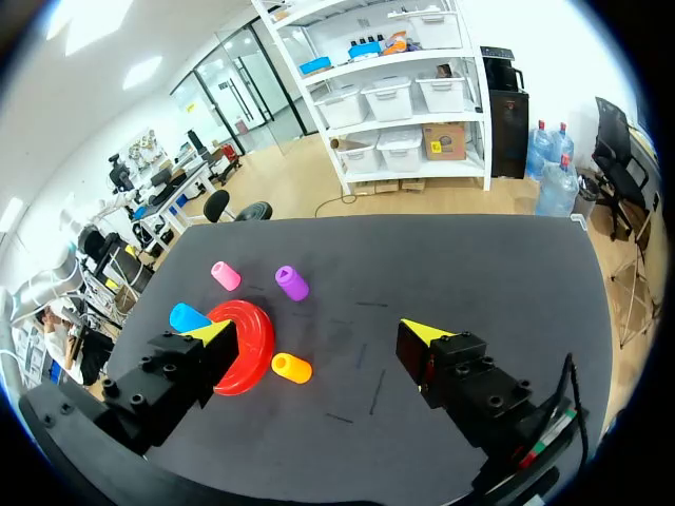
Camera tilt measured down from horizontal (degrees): 45
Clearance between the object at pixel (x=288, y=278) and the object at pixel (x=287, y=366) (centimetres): 11
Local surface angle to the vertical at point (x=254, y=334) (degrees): 88
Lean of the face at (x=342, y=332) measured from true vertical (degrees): 90
